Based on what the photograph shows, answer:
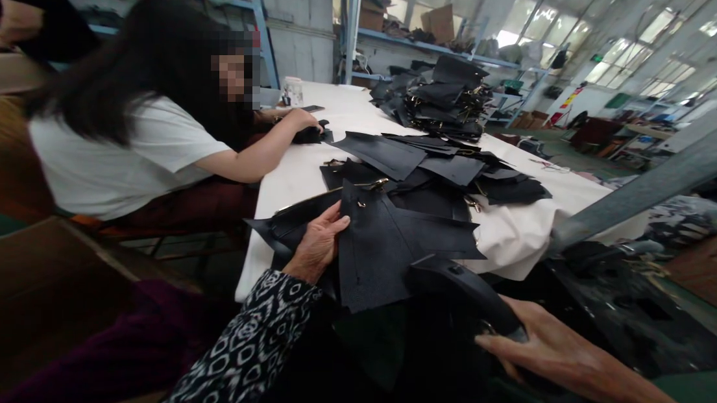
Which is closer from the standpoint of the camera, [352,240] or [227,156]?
[352,240]

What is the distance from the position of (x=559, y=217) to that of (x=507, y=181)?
15.9cm

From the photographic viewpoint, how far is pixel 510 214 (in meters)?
0.472

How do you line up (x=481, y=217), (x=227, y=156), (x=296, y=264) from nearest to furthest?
(x=296, y=264) → (x=481, y=217) → (x=227, y=156)

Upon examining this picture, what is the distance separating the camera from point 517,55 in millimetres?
2861

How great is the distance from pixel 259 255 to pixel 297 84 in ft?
3.813

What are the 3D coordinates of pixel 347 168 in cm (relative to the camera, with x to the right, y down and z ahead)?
(-3.0, -13.1, 60.2)

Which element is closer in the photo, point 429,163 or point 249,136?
point 429,163

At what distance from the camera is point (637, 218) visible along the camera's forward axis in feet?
1.997

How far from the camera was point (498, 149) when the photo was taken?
92.5cm

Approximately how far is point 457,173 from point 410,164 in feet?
0.406

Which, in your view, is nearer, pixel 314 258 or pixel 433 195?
pixel 314 258

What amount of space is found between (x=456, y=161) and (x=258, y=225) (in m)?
0.488

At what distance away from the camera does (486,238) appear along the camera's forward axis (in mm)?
430

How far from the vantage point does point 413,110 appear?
109.4 centimetres

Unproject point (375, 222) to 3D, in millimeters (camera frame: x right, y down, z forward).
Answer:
(33, 50, 365)

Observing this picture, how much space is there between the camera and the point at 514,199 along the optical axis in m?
0.486

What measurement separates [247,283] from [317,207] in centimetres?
17.8

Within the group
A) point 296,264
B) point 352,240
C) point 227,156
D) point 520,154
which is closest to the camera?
point 296,264

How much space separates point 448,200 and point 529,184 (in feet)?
0.961

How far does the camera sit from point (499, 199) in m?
0.478

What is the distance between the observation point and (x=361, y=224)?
355 millimetres

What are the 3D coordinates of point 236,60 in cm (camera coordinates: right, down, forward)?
(-34.7, -53.8, 61.6)
